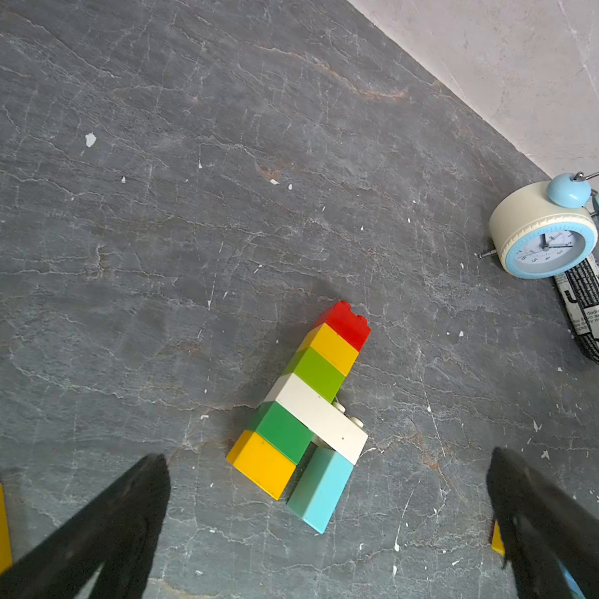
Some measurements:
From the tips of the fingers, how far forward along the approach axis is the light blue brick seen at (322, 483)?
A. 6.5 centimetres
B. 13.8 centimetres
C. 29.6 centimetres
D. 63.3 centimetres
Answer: A.
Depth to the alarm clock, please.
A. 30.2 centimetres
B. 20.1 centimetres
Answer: A.
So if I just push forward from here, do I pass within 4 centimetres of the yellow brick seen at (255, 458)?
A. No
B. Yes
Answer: A.
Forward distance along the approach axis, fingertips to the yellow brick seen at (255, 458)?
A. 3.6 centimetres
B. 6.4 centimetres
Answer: B.
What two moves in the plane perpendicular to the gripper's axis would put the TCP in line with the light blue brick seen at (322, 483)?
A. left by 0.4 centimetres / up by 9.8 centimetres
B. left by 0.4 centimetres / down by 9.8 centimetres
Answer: B.
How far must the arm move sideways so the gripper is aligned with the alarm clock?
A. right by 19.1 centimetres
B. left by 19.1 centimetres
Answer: A.
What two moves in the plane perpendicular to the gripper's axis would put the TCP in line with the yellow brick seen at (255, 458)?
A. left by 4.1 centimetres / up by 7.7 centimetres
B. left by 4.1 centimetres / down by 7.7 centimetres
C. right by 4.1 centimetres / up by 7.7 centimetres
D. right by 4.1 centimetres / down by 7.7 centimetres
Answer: B.
